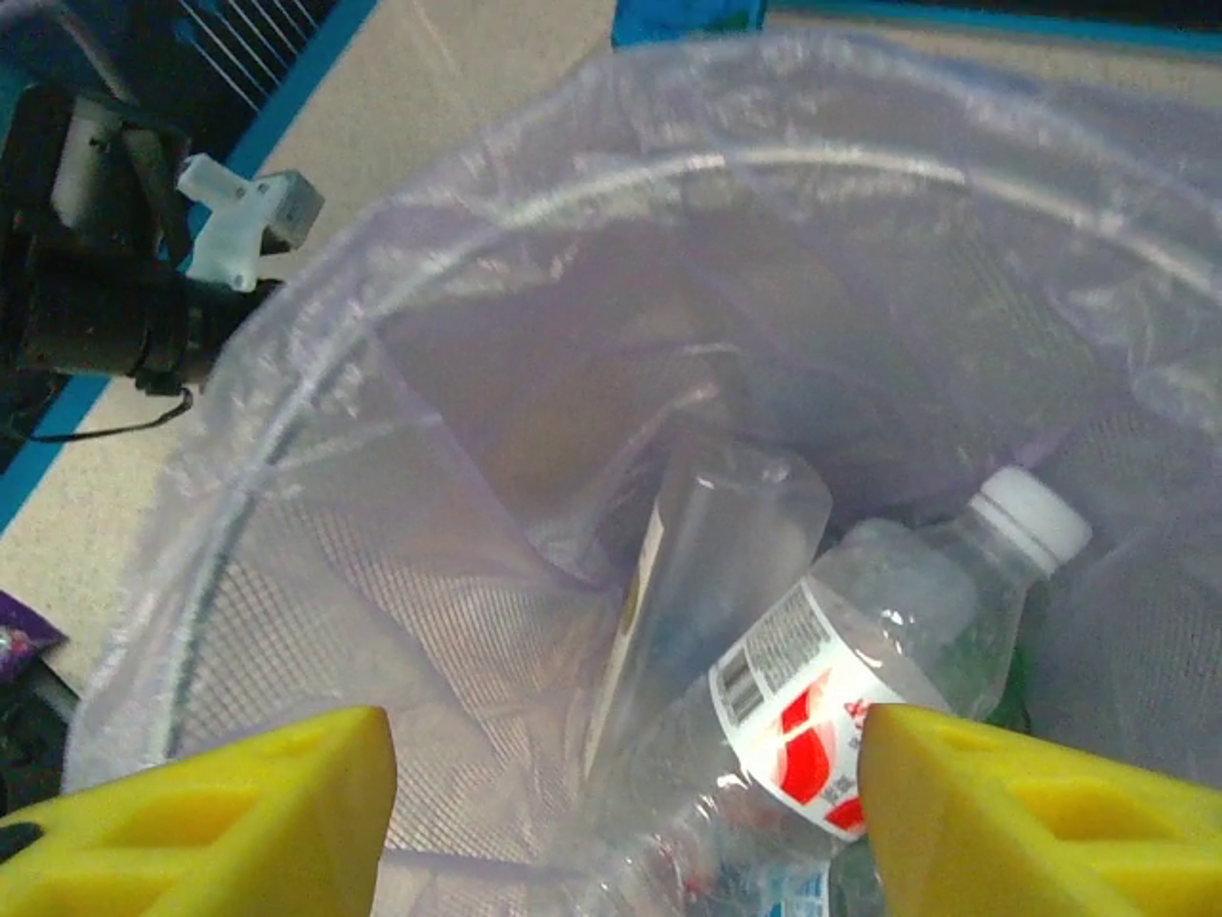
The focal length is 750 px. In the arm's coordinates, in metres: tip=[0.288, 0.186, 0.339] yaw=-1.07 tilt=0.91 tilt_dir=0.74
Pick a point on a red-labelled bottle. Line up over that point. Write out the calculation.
Red-labelled bottle: pixel (841, 707)
Spot straight below the gripper: (769, 772)
Error right in the image ≈ 0.023 m
Error up in the image ≈ 0.017 m
Image right, in the arm's axes = (cos(yaw), sin(yaw)) = (cos(-1.07), sin(-1.07)) = (0.480, -0.877)
Image up, in the arm's axes = (-sin(yaw), cos(yaw)) = (0.877, 0.480)
Move = error right × image right + error up × image up = 0.023 × (0.480, -0.877) + 0.017 × (0.877, 0.480) = (0.026, -0.012) m
Target = tip + move = (0.288, 0.186) + (0.026, -0.012) = (0.314, 0.174) m
Distance to move = √(0.026² + (-0.012)²) = 0.029 m
Lined up before moving (within 0.02 m)? 0.029 ≥ 0.02, so no
